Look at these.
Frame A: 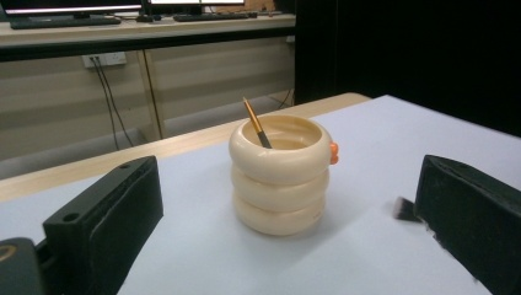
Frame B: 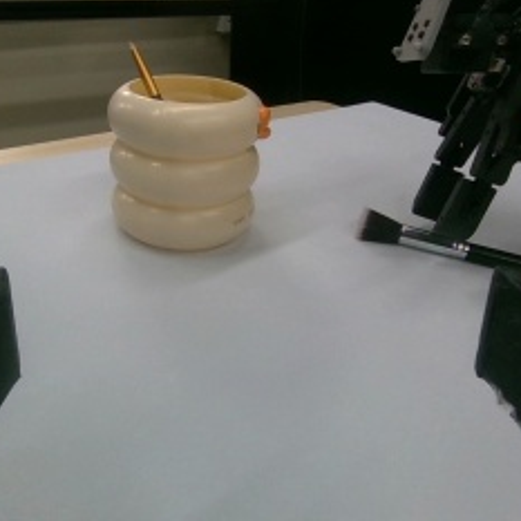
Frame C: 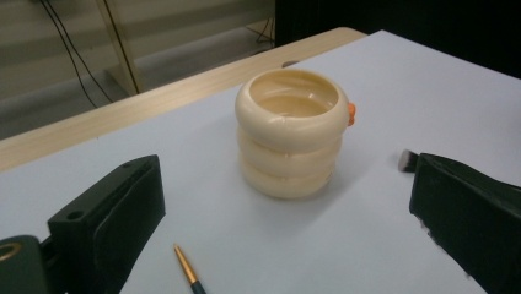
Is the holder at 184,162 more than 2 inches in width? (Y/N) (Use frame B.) Y
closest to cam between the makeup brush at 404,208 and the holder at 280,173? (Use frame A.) Looks like the holder.
